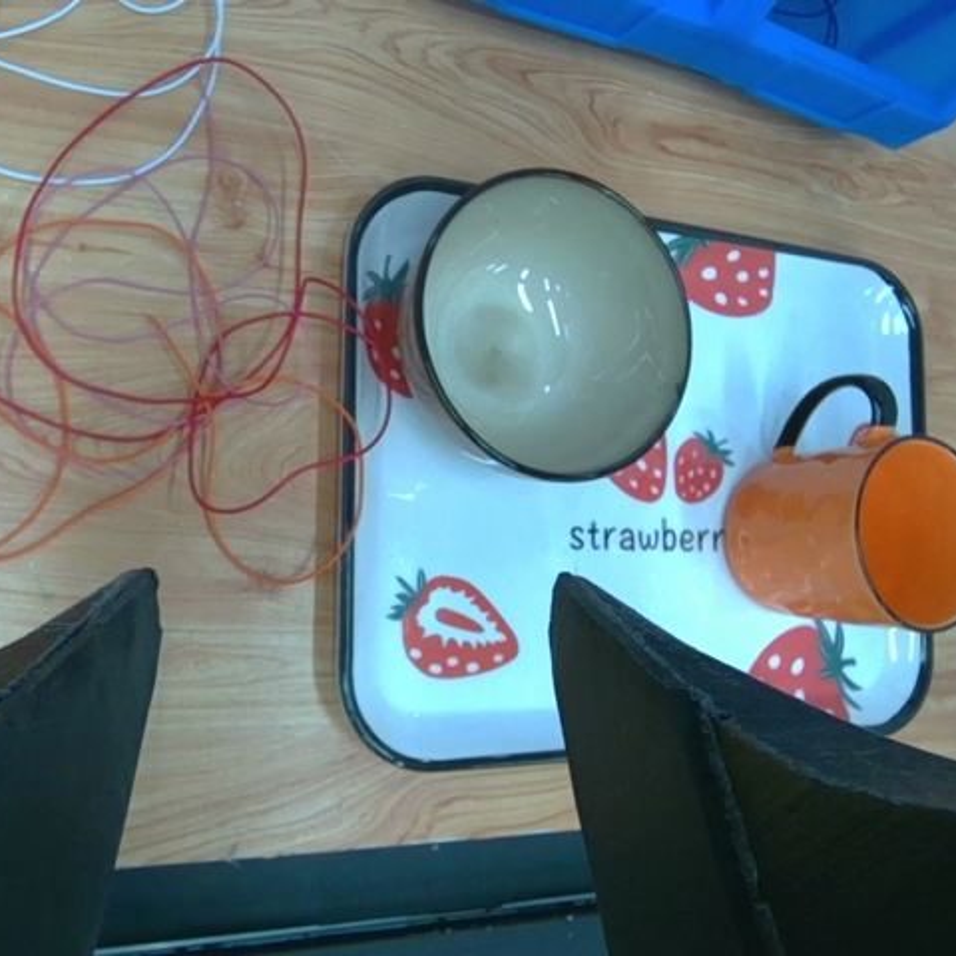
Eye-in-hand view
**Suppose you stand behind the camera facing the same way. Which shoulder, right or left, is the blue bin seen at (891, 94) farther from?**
left

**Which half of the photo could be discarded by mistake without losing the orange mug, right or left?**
left

